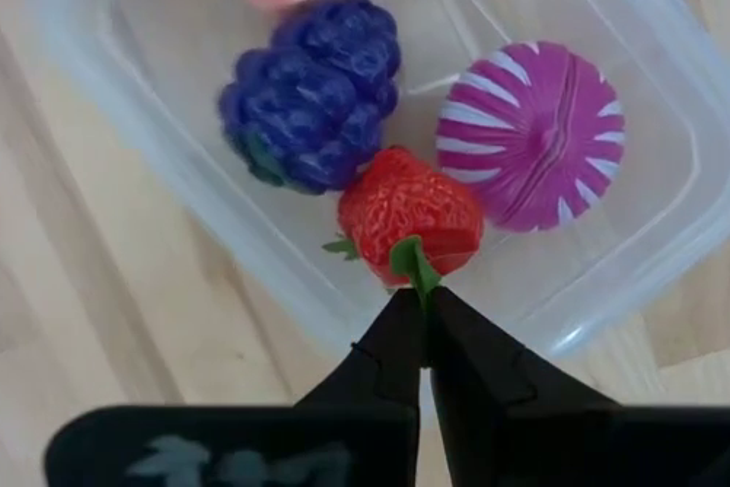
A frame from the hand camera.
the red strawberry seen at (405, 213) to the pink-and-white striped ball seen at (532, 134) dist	0.040 m.
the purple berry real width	0.045 m.
